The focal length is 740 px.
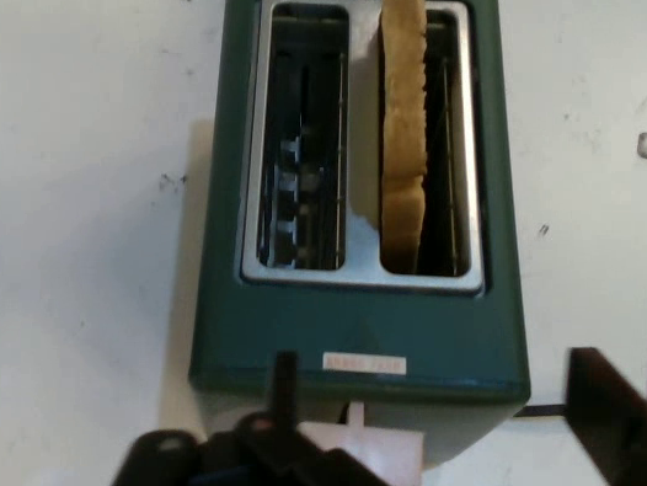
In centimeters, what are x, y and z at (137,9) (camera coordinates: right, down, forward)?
(-12.7, -16.0, 50.9)

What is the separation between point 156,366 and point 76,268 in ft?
0.252

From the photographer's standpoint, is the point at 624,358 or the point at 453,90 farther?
the point at 624,358

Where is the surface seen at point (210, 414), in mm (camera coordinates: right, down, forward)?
(-44, 66, 287)

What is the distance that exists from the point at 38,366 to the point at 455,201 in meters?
0.252

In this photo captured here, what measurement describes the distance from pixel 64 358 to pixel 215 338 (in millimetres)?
190

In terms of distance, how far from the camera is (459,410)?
265mm

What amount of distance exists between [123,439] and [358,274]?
0.198 meters

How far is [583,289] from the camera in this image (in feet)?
1.484

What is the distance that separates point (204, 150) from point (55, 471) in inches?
8.16

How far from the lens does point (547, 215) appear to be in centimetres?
47.0

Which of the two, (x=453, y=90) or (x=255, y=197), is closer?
(x=255, y=197)

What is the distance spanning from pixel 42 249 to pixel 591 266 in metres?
0.328

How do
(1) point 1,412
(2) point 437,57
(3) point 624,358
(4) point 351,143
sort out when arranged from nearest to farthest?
(4) point 351,143
(2) point 437,57
(1) point 1,412
(3) point 624,358

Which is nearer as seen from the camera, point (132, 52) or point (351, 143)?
point (351, 143)

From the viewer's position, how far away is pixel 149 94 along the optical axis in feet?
1.586

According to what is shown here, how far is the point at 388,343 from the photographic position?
0.261 meters

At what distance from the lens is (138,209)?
1.478 feet

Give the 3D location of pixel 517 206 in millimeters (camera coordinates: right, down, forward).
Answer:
(121, -23, 471)

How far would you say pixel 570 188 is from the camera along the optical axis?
0.478 m

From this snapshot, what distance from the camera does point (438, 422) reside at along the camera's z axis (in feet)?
0.939

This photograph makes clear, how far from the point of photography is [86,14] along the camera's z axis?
1.655 feet

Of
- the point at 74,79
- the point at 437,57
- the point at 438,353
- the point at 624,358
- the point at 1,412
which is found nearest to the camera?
the point at 438,353
